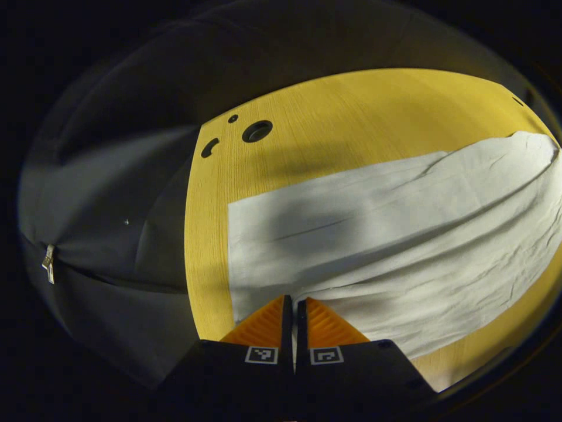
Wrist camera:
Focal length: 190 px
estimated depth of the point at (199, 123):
40.7 cm.
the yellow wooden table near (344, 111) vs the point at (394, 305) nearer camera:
The point at (394, 305).
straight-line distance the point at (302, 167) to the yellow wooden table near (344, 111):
14.3 cm.
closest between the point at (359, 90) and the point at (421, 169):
The point at (421, 169).
